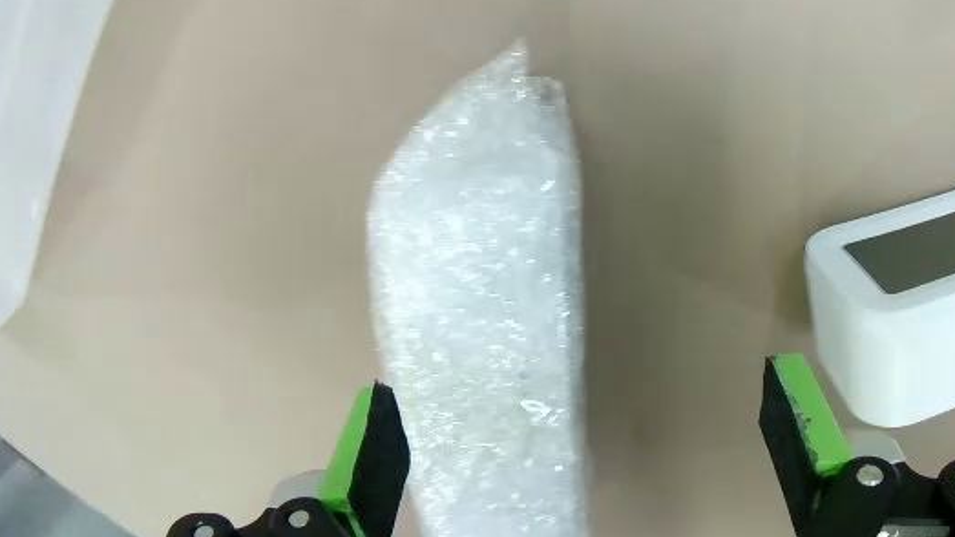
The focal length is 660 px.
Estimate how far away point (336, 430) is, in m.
0.28
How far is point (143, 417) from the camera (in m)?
0.28
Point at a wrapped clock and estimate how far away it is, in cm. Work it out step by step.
Location: (488, 304)
Edges: (375, 331), (583, 320)
Span in the image = sqrt((583 - 375)^2 + (331 - 320)^2) = 208 px
Physical span: about 5.8 cm
Distance = focal length * physical span / span in the image = 660 * 5.8 / 208 = 18.4 cm
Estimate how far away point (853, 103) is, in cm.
22.5
